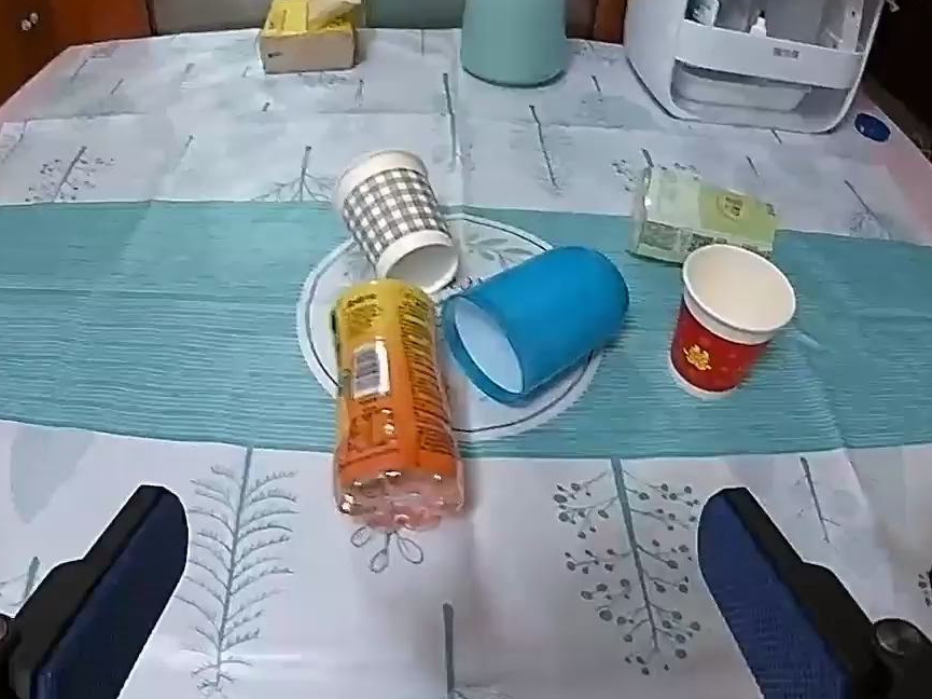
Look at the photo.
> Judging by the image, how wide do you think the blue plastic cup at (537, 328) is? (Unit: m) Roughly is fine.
0.07 m
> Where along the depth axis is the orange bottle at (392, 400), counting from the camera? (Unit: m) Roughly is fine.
0.31 m
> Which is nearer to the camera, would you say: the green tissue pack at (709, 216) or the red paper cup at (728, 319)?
the red paper cup
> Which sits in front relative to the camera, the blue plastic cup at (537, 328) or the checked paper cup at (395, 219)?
the blue plastic cup
